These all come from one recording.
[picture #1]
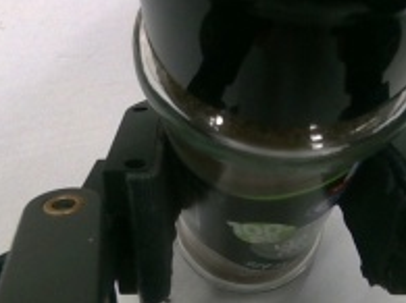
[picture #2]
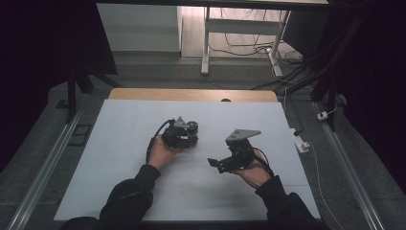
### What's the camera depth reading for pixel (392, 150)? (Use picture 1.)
7.8 cm.

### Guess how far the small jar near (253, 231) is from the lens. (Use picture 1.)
7.8 cm.

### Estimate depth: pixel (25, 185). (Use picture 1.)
14.0 cm.

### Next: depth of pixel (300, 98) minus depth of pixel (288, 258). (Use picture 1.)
-4.6 cm.

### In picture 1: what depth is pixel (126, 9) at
17.8 cm.

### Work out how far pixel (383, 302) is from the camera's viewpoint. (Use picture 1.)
11.9 cm.

